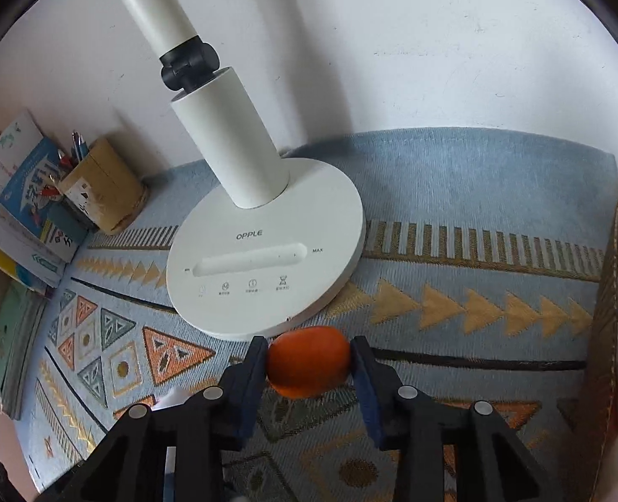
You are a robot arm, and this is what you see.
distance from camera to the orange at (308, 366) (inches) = 4
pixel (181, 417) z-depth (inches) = 2
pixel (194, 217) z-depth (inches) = 8
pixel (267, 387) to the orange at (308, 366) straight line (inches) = 2
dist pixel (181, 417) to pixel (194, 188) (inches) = 10
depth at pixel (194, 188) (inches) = 11
